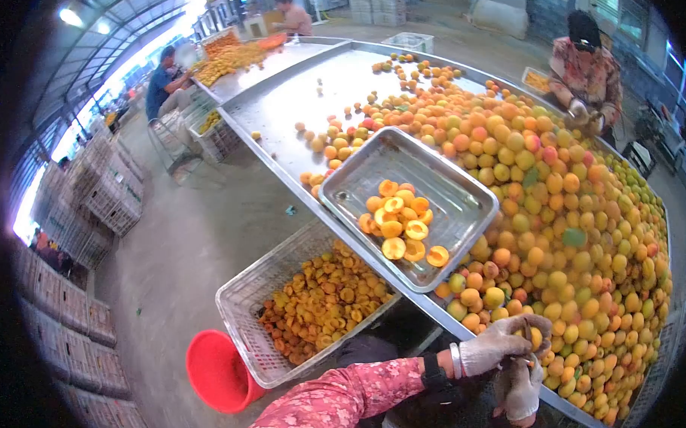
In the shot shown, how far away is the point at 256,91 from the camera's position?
1.174 m

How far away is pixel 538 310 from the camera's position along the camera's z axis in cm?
32.5

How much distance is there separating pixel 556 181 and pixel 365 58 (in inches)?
51.04

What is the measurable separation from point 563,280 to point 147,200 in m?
2.311

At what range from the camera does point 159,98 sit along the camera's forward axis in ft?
5.067

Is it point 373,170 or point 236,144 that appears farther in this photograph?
point 236,144

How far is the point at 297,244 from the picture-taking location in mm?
751

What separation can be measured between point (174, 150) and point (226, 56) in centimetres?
120.9

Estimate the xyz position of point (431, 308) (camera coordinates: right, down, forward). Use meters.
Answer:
(0.159, 0.175, 0.377)

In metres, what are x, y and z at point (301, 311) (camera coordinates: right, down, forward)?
(-0.154, 0.354, 0.778)

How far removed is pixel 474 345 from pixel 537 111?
1.803ft

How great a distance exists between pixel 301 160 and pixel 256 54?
6.038 ft

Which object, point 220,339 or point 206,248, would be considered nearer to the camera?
point 220,339

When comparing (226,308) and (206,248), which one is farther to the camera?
(206,248)

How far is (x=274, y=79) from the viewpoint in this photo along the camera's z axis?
4.018ft

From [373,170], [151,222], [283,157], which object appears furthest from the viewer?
[151,222]

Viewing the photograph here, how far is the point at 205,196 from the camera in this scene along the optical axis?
135.3 centimetres

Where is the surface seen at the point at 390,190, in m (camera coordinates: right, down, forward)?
(0.109, -0.053, 0.520)

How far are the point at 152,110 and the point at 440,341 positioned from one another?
262.8 cm

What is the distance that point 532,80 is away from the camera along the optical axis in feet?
3.674

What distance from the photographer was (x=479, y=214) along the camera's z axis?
0.437 meters

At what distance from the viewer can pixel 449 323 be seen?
1.169 feet

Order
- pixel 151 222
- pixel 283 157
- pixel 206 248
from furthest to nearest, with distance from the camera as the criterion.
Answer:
pixel 151 222 > pixel 206 248 > pixel 283 157
